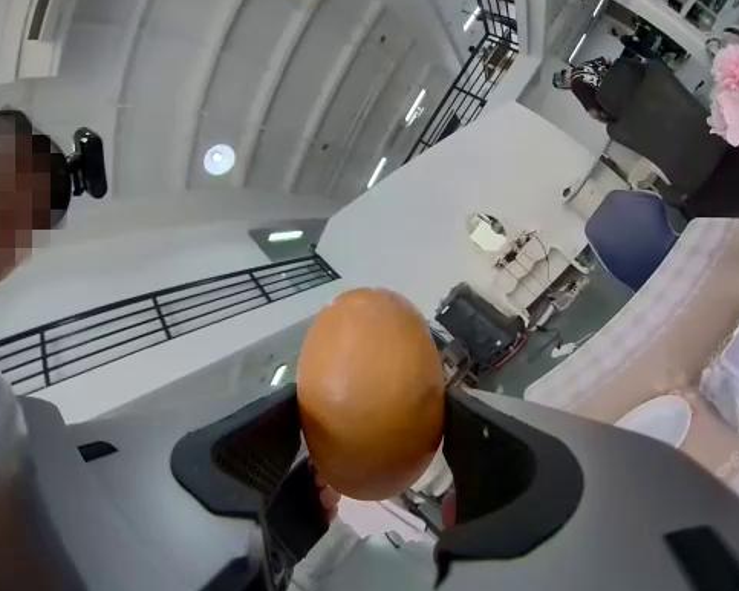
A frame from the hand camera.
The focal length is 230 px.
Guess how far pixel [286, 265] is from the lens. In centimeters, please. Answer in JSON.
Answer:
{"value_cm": 386.1}
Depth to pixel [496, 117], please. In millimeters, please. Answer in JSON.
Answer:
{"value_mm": 2308}
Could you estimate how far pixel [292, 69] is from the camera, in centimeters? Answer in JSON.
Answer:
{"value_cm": 337.6}
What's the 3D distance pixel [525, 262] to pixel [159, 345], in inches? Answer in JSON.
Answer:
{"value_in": 157.8}
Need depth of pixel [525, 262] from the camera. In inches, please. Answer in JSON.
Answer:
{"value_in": 92.7}
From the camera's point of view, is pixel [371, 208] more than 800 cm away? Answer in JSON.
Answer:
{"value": false}
